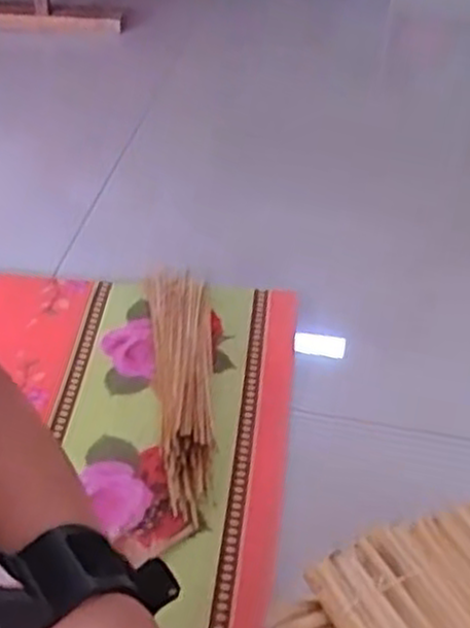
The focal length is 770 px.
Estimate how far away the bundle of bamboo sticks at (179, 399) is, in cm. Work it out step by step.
Endpoints: (174, 271), (199, 529)
True span ~ 32.4 cm
Span in pixels = sqrt((199 - 174)**2 + (529 - 271)**2) = 259 px
Distance from the camera = focal length * true span / span in pixels = 770 * 32.4 / 259 = 96.3 cm
